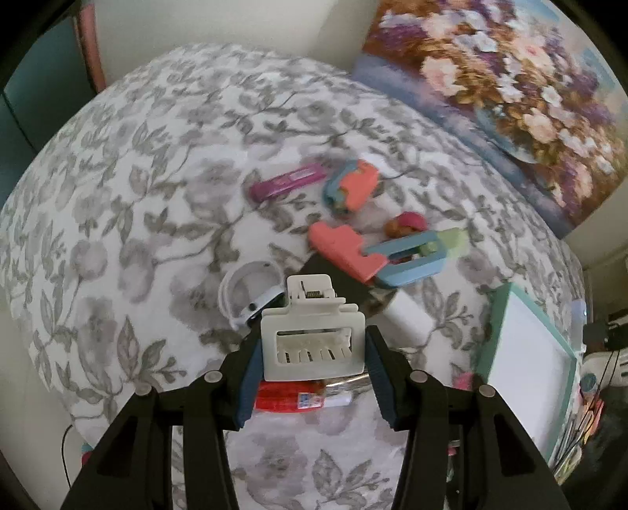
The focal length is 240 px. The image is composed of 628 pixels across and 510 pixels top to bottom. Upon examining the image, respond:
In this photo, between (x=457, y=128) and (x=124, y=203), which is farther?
(x=457, y=128)

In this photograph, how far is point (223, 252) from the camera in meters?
0.203

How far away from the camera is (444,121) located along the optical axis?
33.6 centimetres

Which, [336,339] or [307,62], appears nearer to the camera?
[336,339]

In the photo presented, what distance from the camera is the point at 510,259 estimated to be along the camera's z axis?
26.7 cm

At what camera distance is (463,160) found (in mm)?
321

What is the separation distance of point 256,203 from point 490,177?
399mm

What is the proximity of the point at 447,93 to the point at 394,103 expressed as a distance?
104mm

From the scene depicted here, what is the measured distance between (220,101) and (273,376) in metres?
0.367

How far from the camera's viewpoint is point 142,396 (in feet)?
0.200

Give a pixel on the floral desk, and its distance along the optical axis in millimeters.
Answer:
[118, 196], 201 millimeters

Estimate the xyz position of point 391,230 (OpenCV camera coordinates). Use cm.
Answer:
(7.4, -3.7, 21.7)

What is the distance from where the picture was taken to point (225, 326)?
0.602 feet

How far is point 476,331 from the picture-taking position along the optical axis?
221 millimetres

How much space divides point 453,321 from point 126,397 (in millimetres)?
328

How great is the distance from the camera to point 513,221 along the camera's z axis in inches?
11.78

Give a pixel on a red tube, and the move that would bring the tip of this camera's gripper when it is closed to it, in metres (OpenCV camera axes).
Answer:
[289,398], offset (-0.017, 0.058, 0.025)

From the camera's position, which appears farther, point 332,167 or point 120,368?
point 332,167

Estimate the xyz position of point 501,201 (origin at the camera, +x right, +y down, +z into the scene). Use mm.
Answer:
(321, -116, 308)
